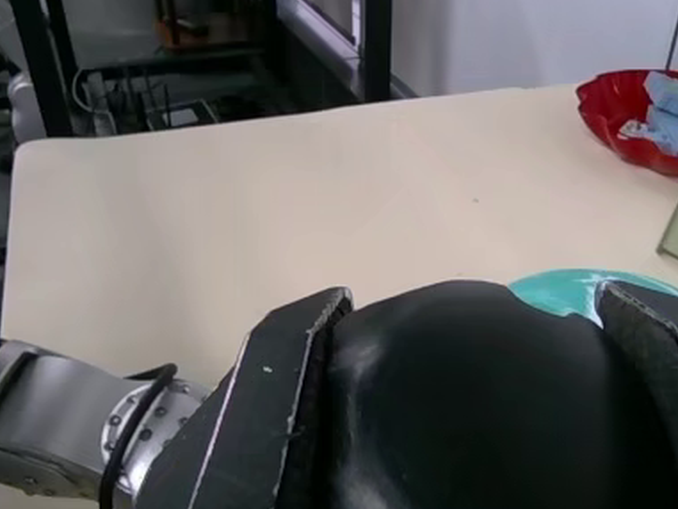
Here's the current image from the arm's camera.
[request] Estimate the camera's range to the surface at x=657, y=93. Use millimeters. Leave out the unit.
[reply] 773
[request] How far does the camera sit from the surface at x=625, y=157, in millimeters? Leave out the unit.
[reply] 709
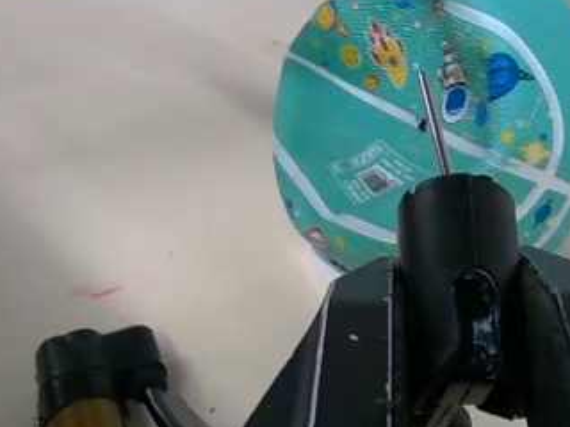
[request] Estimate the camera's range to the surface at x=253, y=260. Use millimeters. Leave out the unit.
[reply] 374
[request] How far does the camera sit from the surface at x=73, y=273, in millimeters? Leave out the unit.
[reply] 363
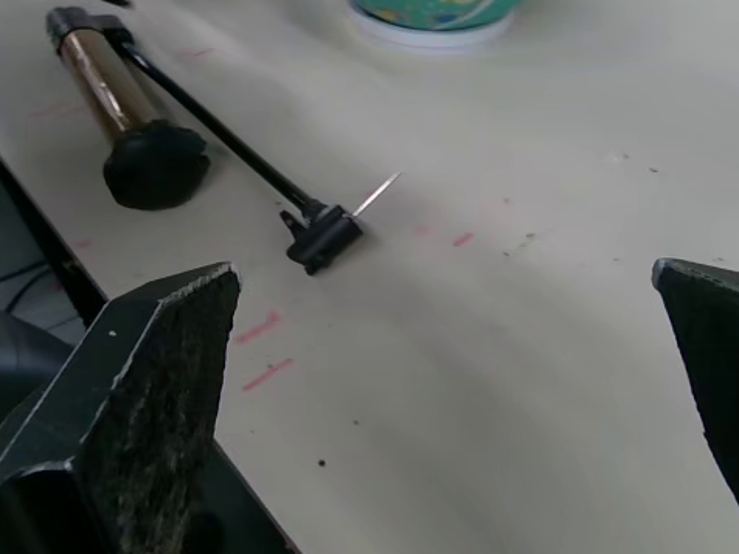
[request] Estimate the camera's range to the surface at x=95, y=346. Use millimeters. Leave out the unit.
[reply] 69
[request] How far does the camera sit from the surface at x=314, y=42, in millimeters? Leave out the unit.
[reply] 393
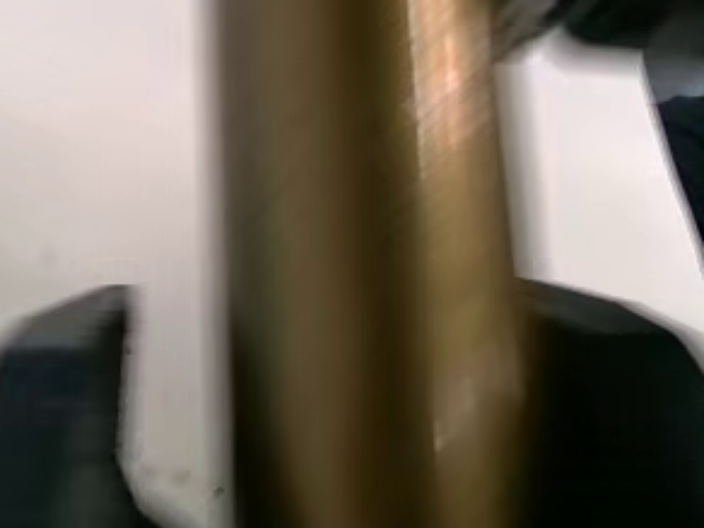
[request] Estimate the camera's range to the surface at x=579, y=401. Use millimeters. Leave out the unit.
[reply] 71
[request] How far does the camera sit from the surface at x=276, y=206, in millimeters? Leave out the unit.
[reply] 72
